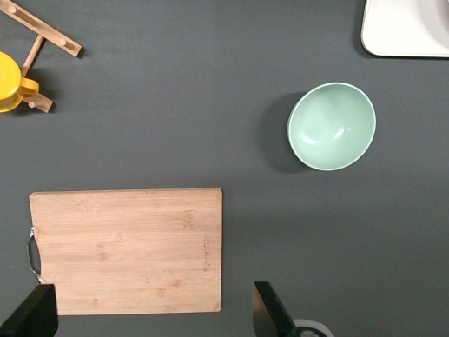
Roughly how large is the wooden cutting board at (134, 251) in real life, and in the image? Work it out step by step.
Physical size ≈ 32.4 cm
Endpoints: (40, 253), (221, 250)
Size in pixels = √((221 - 40)² + (253 - 250)²) = 181 px
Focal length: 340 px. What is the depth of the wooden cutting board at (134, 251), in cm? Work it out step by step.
Distance from the camera = focal length · physical size / size in pixels = 340 · 32.4 / 181 = 60.9 cm
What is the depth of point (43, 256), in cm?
60.3
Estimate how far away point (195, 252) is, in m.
0.602
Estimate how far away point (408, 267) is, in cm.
62.9
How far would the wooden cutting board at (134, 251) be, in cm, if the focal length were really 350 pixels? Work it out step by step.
Distance from the camera = focal length · physical size / size in pixels = 350 · 32.4 / 181 = 62.7 cm
